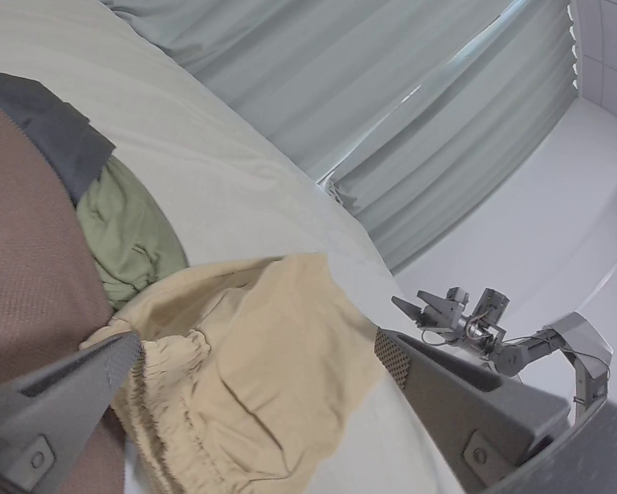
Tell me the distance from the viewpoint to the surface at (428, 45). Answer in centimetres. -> 98.7
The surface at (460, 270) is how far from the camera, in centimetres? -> 210.2
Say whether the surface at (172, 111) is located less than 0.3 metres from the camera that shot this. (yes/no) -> no
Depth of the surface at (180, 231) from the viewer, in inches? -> 9.9
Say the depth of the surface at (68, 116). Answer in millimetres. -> 127
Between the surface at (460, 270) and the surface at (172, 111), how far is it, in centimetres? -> 238.0
